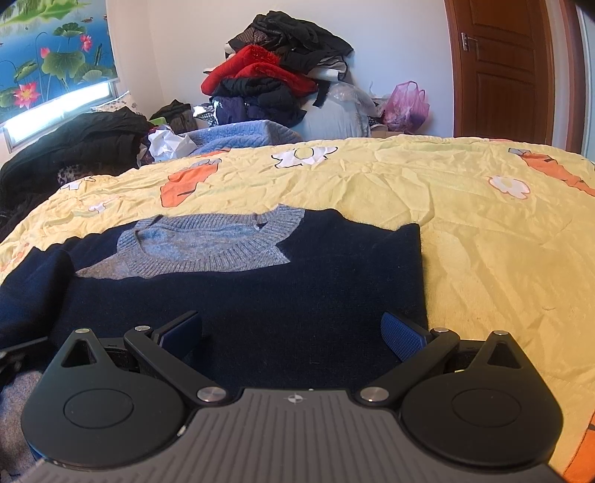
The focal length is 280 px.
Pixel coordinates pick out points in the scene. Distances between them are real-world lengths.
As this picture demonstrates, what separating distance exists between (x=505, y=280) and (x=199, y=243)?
0.252 meters

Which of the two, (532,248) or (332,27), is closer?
(532,248)

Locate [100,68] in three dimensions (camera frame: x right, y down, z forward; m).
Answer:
(-1.689, -1.578, 1.568)

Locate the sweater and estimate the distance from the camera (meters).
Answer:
[238,297], 0.166 meters

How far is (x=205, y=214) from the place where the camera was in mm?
286

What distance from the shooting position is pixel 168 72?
6.955 ft

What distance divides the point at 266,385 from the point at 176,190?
0.345m

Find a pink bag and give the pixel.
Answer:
(407, 106)

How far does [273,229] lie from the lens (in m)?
0.236

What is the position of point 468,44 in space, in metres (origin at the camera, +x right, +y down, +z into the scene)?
(1.208, -1.421, 1.223)

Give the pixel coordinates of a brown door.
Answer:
[513,71]

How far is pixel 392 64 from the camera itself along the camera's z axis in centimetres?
157.6

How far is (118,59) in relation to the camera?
1701mm

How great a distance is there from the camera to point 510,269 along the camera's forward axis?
15.3 cm

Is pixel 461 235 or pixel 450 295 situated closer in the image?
pixel 450 295

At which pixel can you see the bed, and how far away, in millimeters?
(465,230), 197 millimeters

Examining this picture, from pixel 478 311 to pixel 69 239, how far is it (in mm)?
452

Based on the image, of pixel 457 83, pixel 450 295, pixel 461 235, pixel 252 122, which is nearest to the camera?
pixel 450 295

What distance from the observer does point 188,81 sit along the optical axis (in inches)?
83.93

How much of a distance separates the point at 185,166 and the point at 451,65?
6.518ft

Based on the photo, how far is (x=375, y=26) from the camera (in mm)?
1436
